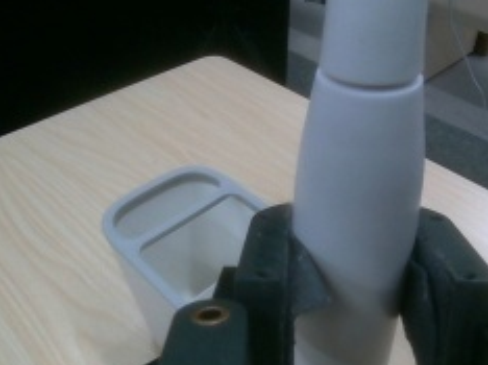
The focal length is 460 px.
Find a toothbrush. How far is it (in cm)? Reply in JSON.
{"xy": [361, 169], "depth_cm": 7.8}
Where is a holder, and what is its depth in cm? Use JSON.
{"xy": [176, 220], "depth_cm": 25.1}
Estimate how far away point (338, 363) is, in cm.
10.2
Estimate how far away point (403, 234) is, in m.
0.086
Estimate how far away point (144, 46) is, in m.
1.170
